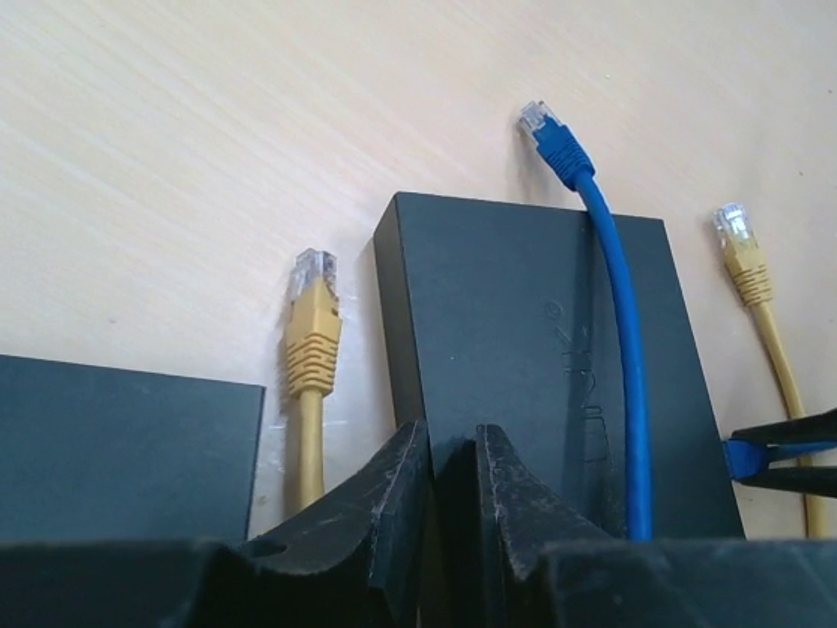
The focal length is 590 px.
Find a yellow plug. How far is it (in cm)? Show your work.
Location: (313, 329)
Edge pixels: (287, 376), (333, 381)
Apparent span = √((333 − 287)² + (381 − 376)²) = 46 px
Actual span ≈ 1.1 cm
Depth = focal length × actual span / apparent span = 590 × 1.1 / 46 = 14.1 cm
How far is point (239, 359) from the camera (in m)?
0.153
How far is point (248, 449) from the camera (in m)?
0.125
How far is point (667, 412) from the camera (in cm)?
18.1
